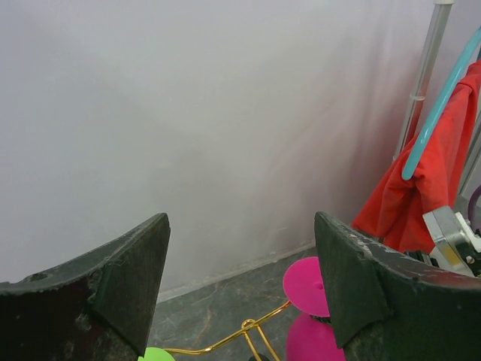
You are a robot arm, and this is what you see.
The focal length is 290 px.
Is the red cloth at (391, 214) still farther away than 8 centimeters along the line the tool tip is pointing? True or false?
True
Which way is the red cloth at (391, 214) from the fingertips, left or right, and how far, in centimeters? No need to be exact.
Right by 23 centimeters
